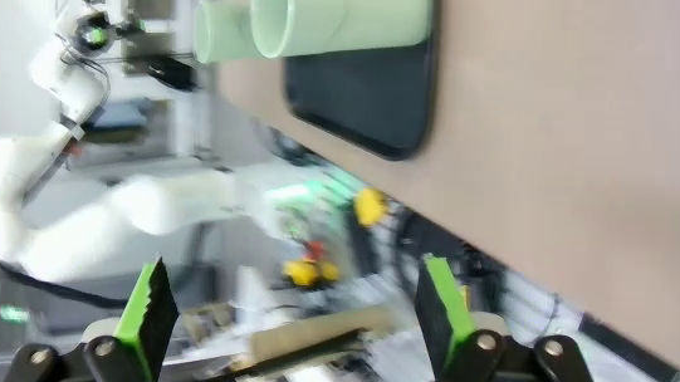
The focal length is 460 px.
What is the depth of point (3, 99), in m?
3.60
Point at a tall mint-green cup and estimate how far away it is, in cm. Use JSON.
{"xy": [309, 8], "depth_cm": 34.9}
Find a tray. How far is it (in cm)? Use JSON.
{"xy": [371, 96], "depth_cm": 52.3}
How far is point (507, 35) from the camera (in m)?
0.34
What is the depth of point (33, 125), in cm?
376.2
